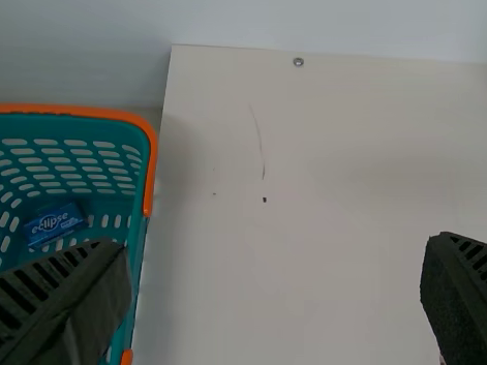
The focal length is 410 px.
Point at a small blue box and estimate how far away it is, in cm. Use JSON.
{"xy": [59, 221], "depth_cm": 55.4}
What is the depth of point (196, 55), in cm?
54.1
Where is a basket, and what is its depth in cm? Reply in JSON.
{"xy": [40, 155], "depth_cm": 49.2}
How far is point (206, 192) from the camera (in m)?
0.466
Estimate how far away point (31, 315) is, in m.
0.079
